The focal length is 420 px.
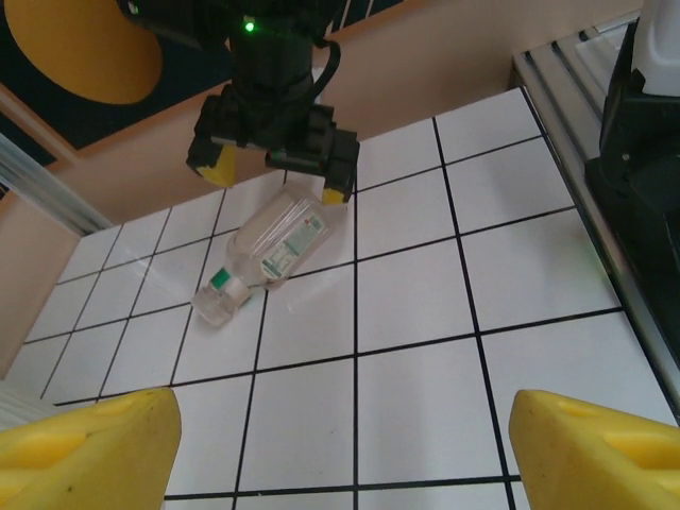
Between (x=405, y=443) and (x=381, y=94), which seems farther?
(x=381, y=94)

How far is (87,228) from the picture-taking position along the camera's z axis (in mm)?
740

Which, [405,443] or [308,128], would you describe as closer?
[405,443]

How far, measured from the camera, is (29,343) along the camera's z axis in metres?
0.574

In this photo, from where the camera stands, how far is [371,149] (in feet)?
1.682

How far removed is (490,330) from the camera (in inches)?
12.47

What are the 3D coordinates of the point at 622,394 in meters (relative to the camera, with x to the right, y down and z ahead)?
(0.176, 0.085, 0.257)

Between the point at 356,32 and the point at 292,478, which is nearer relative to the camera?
the point at 292,478

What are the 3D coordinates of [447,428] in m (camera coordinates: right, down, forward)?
(0.076, 0.118, 0.288)

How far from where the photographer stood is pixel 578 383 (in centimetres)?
27.1

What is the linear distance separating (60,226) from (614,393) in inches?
31.65

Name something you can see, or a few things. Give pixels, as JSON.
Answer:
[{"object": "clear green-capped bottle", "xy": [275, 247]}]

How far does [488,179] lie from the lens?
407mm

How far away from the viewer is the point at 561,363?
0.282m

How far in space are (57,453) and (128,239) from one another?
625 mm

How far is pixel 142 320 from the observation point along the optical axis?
1.640 ft

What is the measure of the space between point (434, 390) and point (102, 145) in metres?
0.600

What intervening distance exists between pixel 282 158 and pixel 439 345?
0.194 meters
